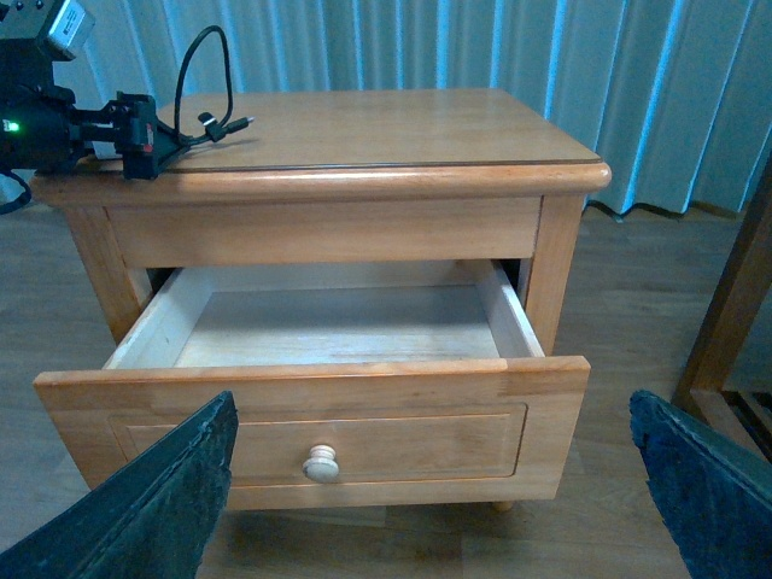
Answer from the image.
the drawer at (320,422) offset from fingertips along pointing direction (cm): 16.8
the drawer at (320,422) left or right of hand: left
